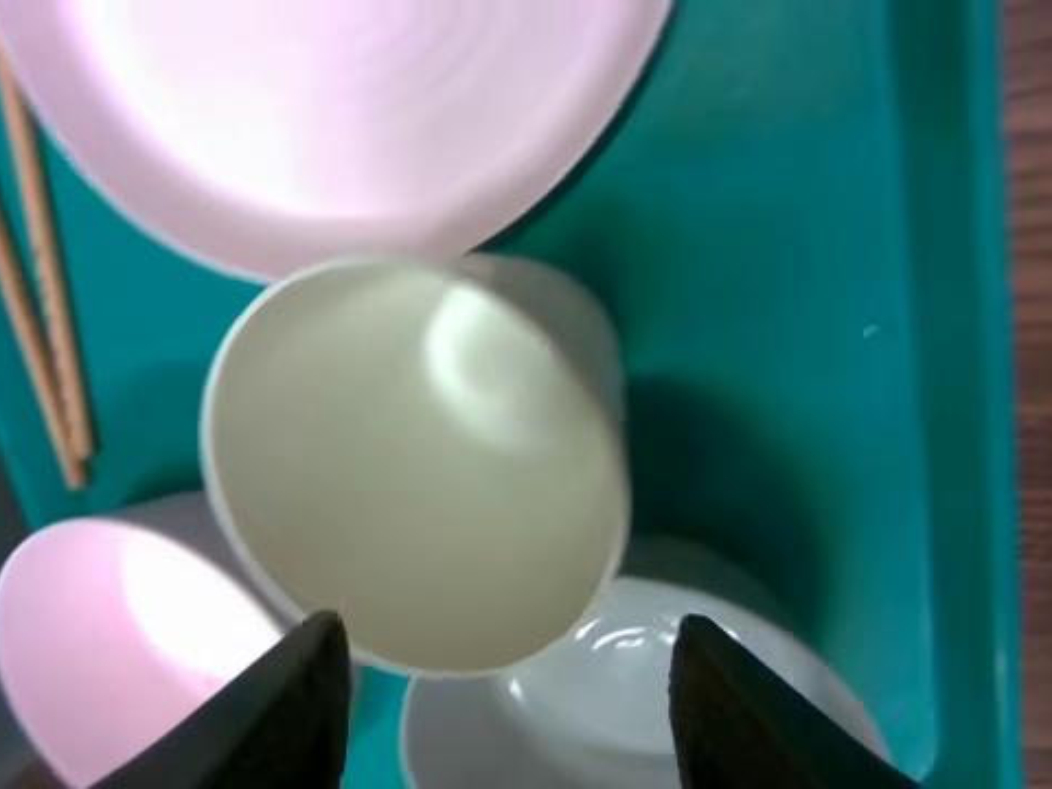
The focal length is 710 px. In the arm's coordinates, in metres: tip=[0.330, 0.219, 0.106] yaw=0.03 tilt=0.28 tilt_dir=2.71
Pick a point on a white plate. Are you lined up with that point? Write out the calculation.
White plate: pixel (296, 130)
Going straight down, the gripper lands at: (608, 402)
Offset right in the picture ≈ -0.088 m
Offset up in the picture ≈ 0.072 m
Picture right, in the arm's axes = (cos(yaw), sin(yaw)) = (cos(0.03), sin(0.03)) = (1.000, 0.030)
Picture up, in the arm's axes = (-sin(yaw), cos(yaw)) = (-0.030, 1.000)
Move = offset right * picture right + offset up * picture up = -0.088 * (1.000, 0.030) + 0.072 * (-0.030, 1.000) = (-0.090, 0.069) m
Target = tip + move = (0.330, 0.219) + (-0.090, 0.069) = (0.240, 0.288) m
Distance to move = sqrt((-0.090)^2 + 0.069^2) = 0.113 m
Lined up (within 0.02 m)? 0.113 >= 0.02, so no
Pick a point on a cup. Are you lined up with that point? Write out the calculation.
Cup: pixel (413, 406)
Going straight down, the gripper lands at: (608, 402)
Offset right in the picture ≈ -0.049 m
Offset up in the picture ≈ 0.001 m
Picture right, in the arm's axes = (cos(yaw), sin(yaw)) = (cos(0.03), sin(0.03)) = (1.000, 0.030)
Picture up, in the arm's axes = (-sin(yaw), cos(yaw)) = (-0.030, 1.000)
Move = offset right * picture right + offset up * picture up = -0.049 * (1.000, 0.030) + 0.001 * (-0.030, 1.000) = (-0.049, 0.000) m
Target = tip + move = (0.330, 0.219) + (-0.049, 0.000) = (0.281, 0.219) m
Distance to move = sqrt((-0.049)^2 + 0.000^2) = 0.049 m
Lined up (within 0.02 m)? 0.049 >= 0.02, so no
